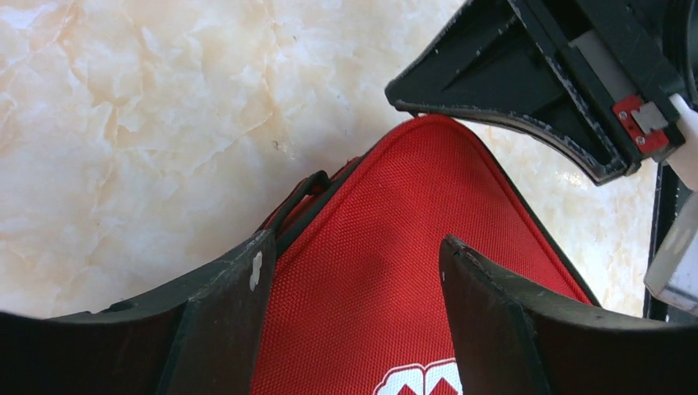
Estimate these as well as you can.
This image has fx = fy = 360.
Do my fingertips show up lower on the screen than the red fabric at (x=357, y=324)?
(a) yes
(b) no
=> b
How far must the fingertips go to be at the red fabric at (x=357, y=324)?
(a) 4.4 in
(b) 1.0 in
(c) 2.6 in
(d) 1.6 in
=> d
